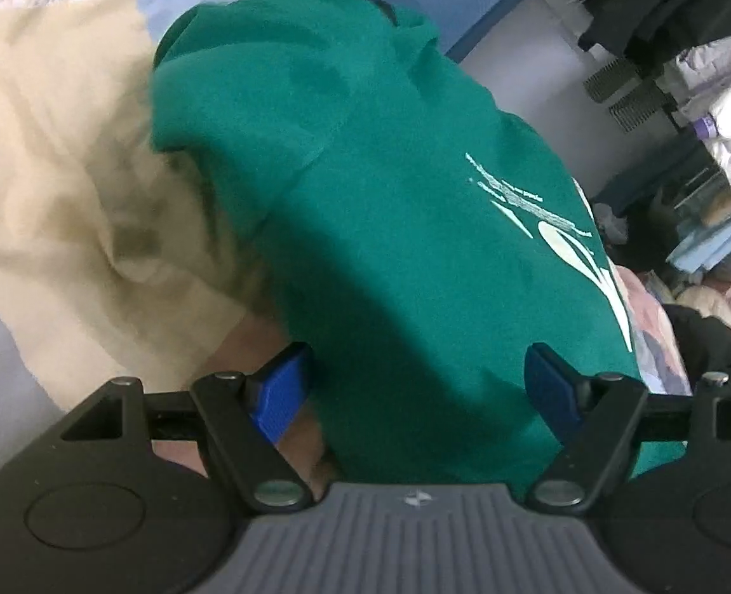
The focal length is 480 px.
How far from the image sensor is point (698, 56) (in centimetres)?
122.8

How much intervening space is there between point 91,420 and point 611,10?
59.56 inches

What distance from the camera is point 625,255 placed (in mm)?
2004

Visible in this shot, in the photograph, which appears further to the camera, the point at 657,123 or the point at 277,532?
the point at 657,123

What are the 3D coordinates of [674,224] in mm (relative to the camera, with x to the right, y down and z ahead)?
(1296, -281, 1683)

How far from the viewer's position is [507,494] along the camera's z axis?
0.062 m

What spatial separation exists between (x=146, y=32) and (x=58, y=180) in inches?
6.25

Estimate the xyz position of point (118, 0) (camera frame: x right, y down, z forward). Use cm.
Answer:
(-17.3, -18.8, 23.9)

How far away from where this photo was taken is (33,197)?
0.148 m

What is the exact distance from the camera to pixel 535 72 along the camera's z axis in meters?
2.043

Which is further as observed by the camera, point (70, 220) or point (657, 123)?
point (657, 123)

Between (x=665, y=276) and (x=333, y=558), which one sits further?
(x=665, y=276)

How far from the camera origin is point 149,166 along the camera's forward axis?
211 mm

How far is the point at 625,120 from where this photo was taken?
164.9cm

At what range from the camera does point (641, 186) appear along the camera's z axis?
2144mm

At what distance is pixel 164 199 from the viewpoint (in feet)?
0.689

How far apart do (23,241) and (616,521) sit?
0.611 ft

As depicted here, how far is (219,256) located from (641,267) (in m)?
2.094

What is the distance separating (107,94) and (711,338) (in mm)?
1070

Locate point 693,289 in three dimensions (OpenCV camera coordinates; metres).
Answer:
(1.517, 0.002, 1.832)

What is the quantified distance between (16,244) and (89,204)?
4.1 centimetres

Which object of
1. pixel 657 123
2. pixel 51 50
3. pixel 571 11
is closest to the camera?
pixel 51 50

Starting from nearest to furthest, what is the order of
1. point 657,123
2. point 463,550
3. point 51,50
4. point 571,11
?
point 463,550
point 51,50
point 571,11
point 657,123
